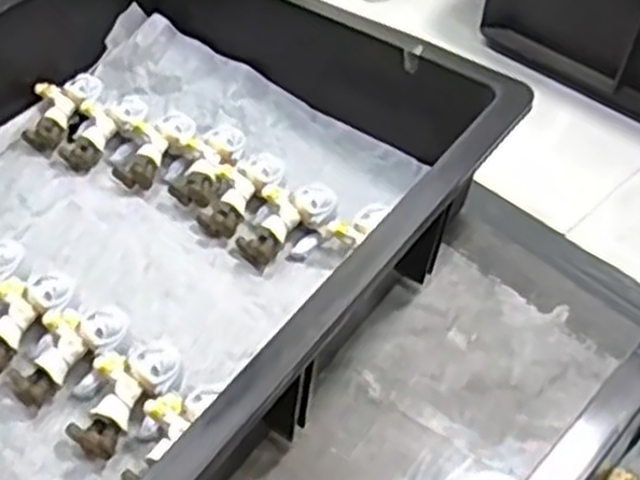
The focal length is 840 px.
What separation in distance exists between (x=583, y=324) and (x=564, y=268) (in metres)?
0.043

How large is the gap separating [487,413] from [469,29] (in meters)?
0.345

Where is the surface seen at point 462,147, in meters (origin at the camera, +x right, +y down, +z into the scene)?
(0.073, -0.047, 0.431)

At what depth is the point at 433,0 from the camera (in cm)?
69.8

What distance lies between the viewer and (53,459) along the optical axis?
38.8 centimetres

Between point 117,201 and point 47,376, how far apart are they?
13.6 cm

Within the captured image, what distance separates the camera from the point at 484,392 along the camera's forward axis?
1.437 feet

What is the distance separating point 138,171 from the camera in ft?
1.640

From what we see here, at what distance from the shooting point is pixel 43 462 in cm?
38.7

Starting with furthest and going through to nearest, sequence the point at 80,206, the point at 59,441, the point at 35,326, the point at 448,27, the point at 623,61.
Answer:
the point at 448,27, the point at 623,61, the point at 80,206, the point at 35,326, the point at 59,441

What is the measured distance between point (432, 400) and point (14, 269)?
0.754 feet

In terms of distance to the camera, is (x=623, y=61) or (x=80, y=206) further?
(x=623, y=61)

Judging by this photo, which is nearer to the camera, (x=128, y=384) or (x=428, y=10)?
(x=128, y=384)

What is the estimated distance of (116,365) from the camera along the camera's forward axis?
400 millimetres

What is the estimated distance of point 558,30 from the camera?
613mm

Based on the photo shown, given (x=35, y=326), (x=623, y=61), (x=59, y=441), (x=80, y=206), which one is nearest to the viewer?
(x=59, y=441)

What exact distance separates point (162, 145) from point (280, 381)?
0.236m

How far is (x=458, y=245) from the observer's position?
50.5 cm

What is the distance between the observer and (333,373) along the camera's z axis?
435mm

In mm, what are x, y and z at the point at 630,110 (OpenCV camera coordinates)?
(221, -92, 604)

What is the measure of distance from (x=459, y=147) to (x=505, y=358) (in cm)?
11.6

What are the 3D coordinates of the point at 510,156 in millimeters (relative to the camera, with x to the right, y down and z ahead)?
(125, -55, 556)

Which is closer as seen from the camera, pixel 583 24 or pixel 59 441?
pixel 59 441
